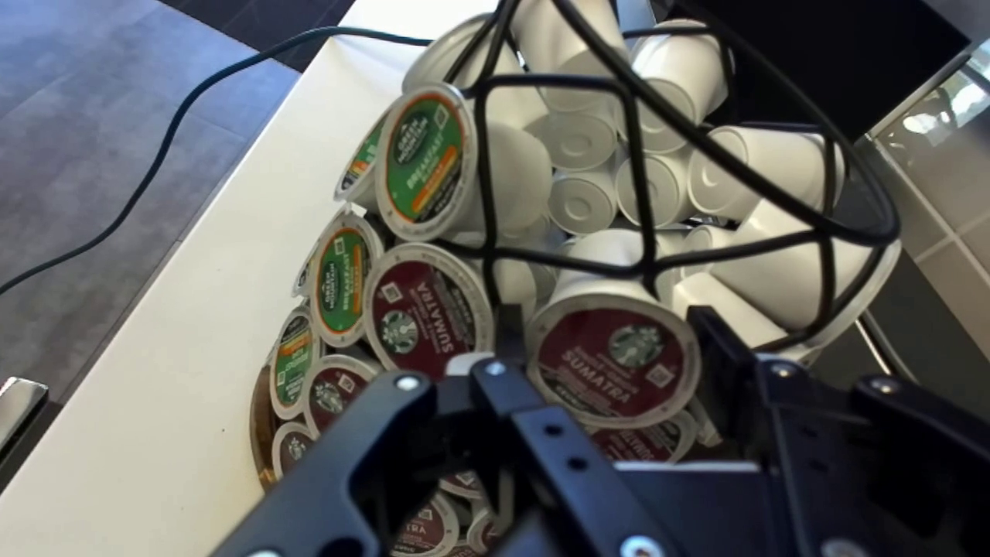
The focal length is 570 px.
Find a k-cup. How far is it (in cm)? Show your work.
Pixel: (613, 366)
Edge pixels: (545, 306), (687, 401)
Apparent size = sqrt((687 - 545)**2 + (401 - 306)**2) = 171 px
Real size ~ 4.9 cm
Depth = focal length * real size / apparent size = 570 * 4.9 / 171 = 16.3 cm
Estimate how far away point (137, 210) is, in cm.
129.3
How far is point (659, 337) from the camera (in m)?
0.15
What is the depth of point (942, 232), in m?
0.56
